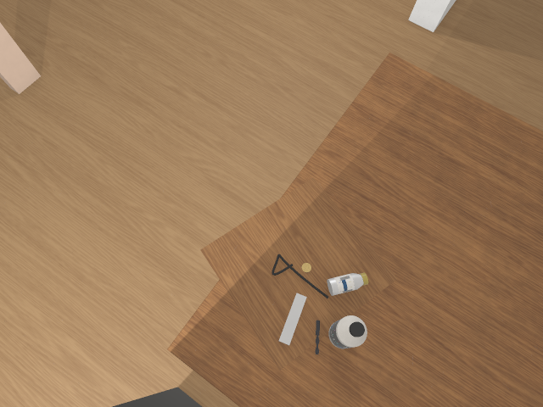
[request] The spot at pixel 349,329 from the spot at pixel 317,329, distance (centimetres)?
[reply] 15.4
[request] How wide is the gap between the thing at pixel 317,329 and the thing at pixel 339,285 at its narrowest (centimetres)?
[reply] 6.9
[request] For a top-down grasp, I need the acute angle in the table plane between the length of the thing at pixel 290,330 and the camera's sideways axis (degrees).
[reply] 68
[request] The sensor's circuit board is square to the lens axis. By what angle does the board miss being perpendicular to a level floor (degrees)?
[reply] 67
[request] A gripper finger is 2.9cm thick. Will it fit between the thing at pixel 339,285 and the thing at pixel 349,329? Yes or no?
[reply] Yes.
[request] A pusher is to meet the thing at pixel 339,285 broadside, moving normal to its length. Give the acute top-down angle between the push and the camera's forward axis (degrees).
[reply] 14
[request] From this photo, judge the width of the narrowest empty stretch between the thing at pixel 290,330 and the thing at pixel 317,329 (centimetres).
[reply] 4.1
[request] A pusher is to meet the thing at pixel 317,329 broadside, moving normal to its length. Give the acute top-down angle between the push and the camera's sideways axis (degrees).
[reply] 0
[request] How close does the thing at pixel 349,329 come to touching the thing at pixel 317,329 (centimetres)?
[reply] 2.3
